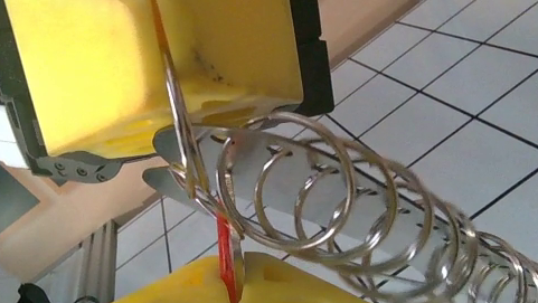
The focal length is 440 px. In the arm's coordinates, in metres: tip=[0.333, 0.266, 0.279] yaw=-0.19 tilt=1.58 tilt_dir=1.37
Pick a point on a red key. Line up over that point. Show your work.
Red key: pixel (227, 259)
Going straight down, the gripper lands at: (236, 281)
Error right in the picture ≈ 0.006 m, after correcting for the viewing angle (in raw pixels, the point is left of the landing spot)
Error up in the picture ≈ -0.008 m, after correcting for the viewing angle (in raw pixels, the point is above the landing spot)
Picture right, in the arm's axes = (cos(yaw), sin(yaw)) = (cos(-0.19), sin(-0.19)) = (0.982, -0.189)
Picture up, in the arm's axes = (-sin(yaw), cos(yaw)) = (0.189, 0.982)
Move = error right × picture right + error up × picture up = 0.006 × (0.982, -0.189) + (-0.008) × (0.189, 0.982) = (0.004, -0.009) m
New position = tip + move = (0.333, 0.266) + (0.004, -0.009) = (0.337, 0.257) m
Length of the move = √(0.004² + (-0.009)²) = 0.010 m
Lined up to begin with (within 0.02 m)? 0.010 < 0.02, so yes
